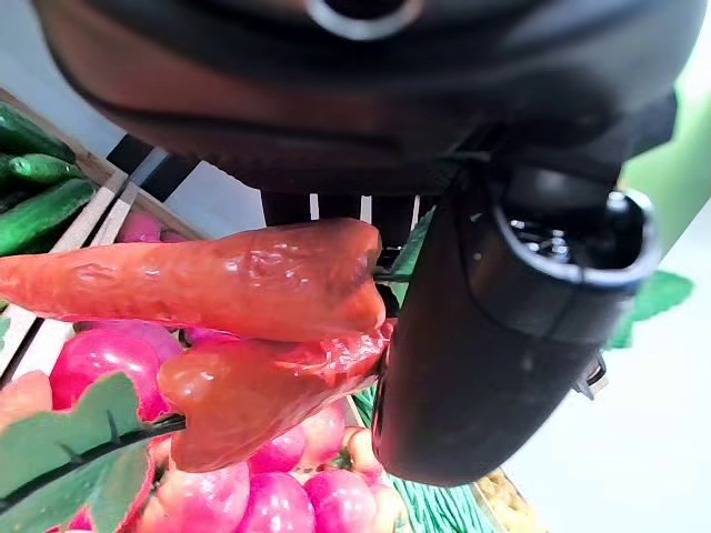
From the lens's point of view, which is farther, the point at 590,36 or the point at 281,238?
the point at 281,238

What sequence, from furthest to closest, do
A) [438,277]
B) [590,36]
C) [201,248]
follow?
[201,248], [438,277], [590,36]

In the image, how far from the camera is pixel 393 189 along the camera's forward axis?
0.076 metres

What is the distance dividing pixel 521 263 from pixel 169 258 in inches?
3.13

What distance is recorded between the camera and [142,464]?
0.088m

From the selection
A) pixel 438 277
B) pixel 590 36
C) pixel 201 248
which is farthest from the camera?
pixel 201 248

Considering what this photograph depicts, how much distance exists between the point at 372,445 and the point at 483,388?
50 millimetres

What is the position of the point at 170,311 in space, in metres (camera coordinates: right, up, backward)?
(-0.050, -0.007, -0.083)

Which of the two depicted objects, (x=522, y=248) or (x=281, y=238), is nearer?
(x=522, y=248)

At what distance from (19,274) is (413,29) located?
0.362 feet

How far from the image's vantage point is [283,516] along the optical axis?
0.778ft

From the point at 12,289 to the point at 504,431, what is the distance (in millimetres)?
125

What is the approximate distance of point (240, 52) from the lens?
41 mm

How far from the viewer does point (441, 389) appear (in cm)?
6.9

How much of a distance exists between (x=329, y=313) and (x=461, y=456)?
46 mm

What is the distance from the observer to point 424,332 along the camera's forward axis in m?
0.066

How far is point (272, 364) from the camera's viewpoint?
8.6 centimetres

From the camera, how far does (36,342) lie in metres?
0.204

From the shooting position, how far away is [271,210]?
3.93 inches

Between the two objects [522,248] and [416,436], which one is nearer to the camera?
[522,248]

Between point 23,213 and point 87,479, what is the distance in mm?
339

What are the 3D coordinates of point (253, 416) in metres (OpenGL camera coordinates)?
(-0.030, -0.034, -0.086)

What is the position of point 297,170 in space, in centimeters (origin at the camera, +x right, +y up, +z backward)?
(-1.5, 2.3, -6.9)
